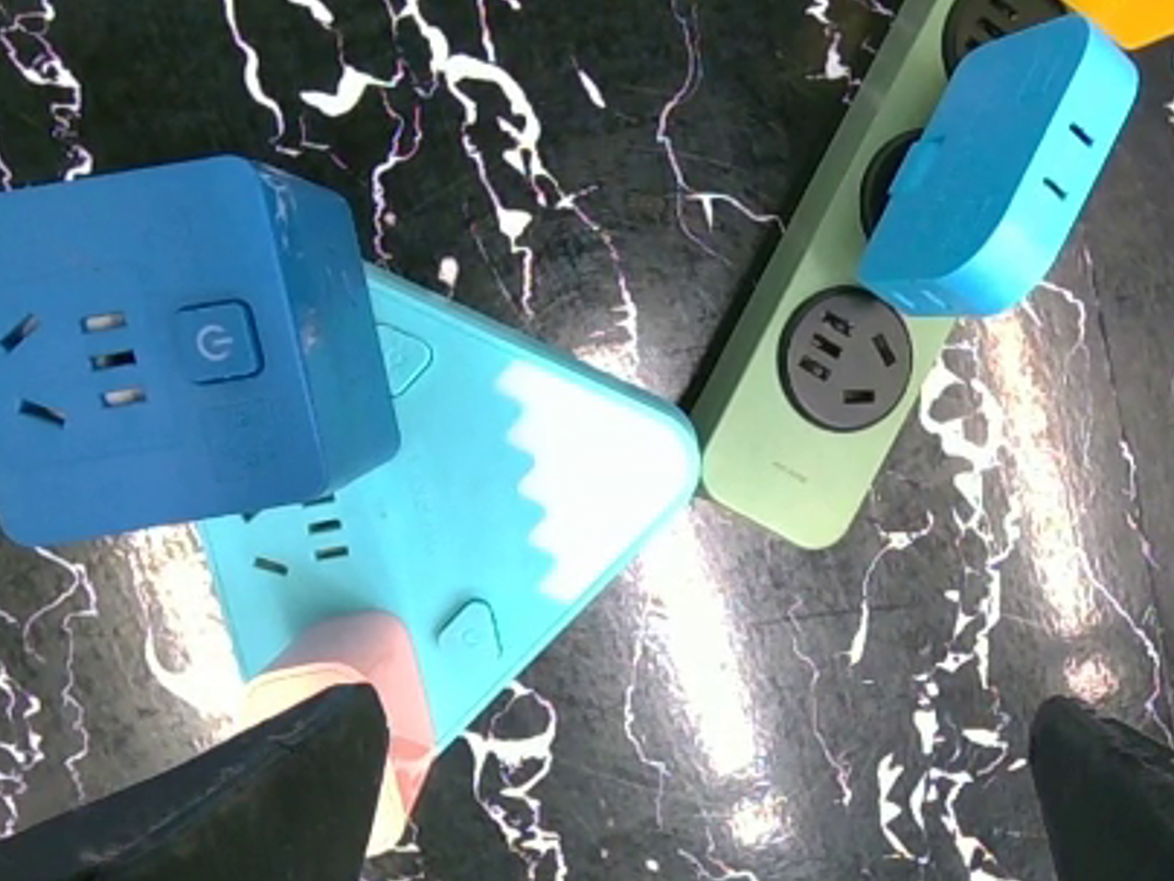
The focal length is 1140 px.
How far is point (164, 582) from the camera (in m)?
0.283
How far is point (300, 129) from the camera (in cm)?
27.3
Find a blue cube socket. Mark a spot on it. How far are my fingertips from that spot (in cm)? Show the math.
Where the fingertips would meet: pixel (710, 728), depth: about 14.9 cm
Blue cube socket: pixel (161, 338), depth: about 19.0 cm
Forward = object depth - fingertip depth = 19.0 - 14.9 = 4.1 cm
Right of the fingertips: about -9.3 cm
Down from the fingertips: about -6.0 cm
Straight-line distance = sqrt(forward^2 + right^2 + down^2) = sqrt(4.1^2 + (-9.3)^2 + (-6.0)^2) = 11.8 cm
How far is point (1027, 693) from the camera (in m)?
0.359
